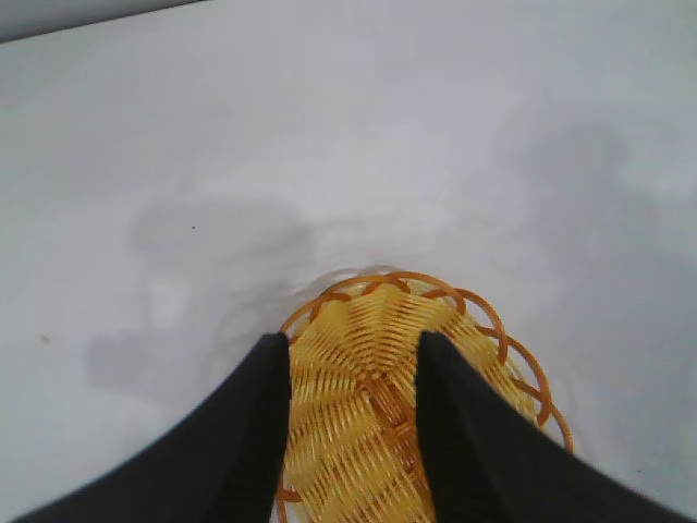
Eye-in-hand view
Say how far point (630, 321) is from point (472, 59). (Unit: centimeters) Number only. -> 16.9
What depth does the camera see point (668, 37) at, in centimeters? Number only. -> 33.1
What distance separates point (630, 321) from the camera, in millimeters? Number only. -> 304
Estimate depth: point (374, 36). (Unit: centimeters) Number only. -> 32.2
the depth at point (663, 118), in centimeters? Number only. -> 32.2
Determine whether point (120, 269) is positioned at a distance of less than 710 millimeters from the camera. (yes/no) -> Yes
